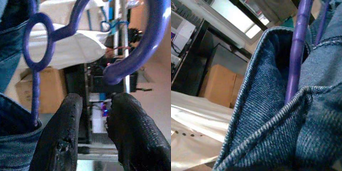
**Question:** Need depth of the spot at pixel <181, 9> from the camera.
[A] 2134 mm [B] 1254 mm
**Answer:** B

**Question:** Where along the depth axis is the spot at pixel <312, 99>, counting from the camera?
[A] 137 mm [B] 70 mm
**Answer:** B

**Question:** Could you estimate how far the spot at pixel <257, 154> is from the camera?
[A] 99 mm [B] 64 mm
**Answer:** B

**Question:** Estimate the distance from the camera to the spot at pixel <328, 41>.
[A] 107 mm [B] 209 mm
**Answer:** A

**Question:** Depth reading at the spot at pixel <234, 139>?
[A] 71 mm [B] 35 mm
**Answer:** A

